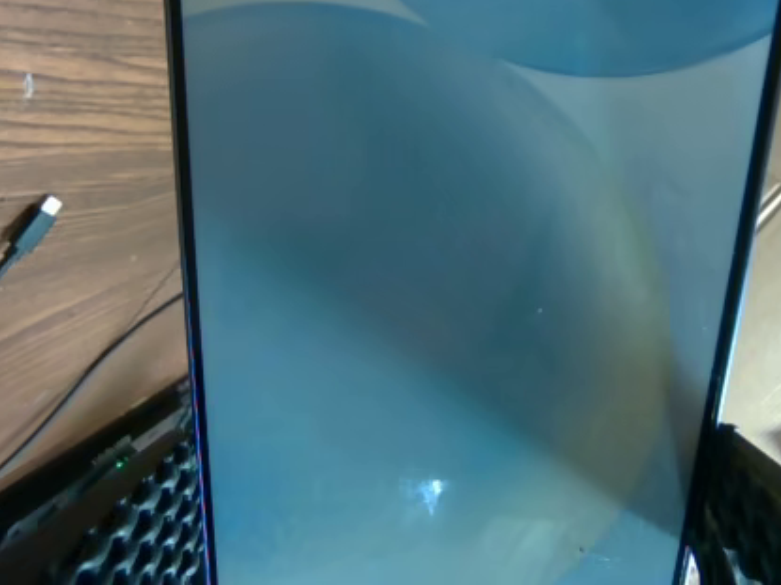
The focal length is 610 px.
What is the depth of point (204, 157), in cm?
7.8
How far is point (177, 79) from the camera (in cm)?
7.5
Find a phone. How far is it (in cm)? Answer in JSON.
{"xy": [477, 78], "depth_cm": 7.4}
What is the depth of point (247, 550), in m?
0.096
